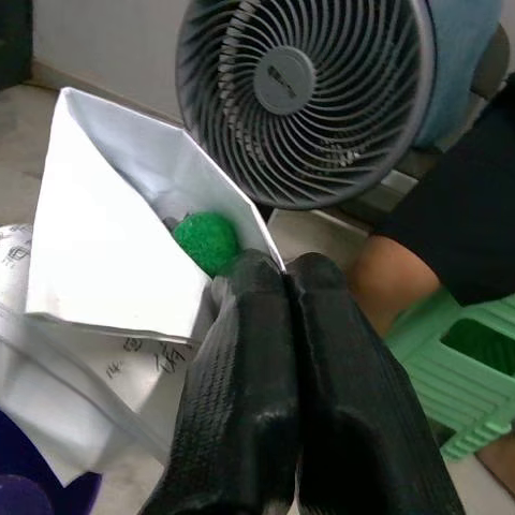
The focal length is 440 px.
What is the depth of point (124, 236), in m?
0.097
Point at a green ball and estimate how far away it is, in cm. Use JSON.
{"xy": [206, 235], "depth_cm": 11.1}
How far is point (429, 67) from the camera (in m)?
0.372
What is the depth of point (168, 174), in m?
0.122
